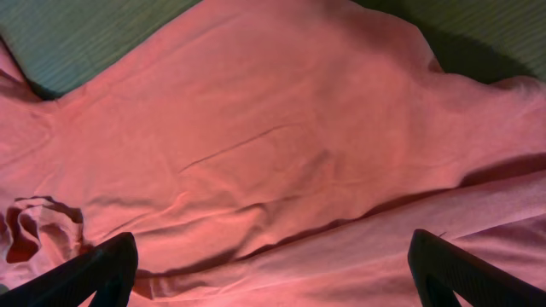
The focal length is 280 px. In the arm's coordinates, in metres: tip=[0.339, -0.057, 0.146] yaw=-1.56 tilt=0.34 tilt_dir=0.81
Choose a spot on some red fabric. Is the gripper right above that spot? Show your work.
Red fabric: pixel (275, 128)
Where the gripper would land: (315, 159)
Offset right in the image ≈ -0.037 m
Offset up in the image ≈ 0.026 m
Image right, in the arm's axes = (cos(yaw), sin(yaw)) = (cos(-1.56), sin(-1.56)) = (0.011, -1.000)
Image up, in the arm's axes = (-sin(yaw), cos(yaw)) = (1.000, 0.011)
Move = offset right × image right + offset up × image up = -0.037 × (0.011, -1.000) + 0.026 × (1.000, 0.011) = (0.026, 0.037) m
New position = tip + move = (0.339, -0.057) + (0.026, 0.037) = (0.365, -0.020) m
Length of the move = √(0.026² + 0.037²) = 0.045 m
Lined up (within 0.02 m)? 0.045 ≥ 0.02, so no
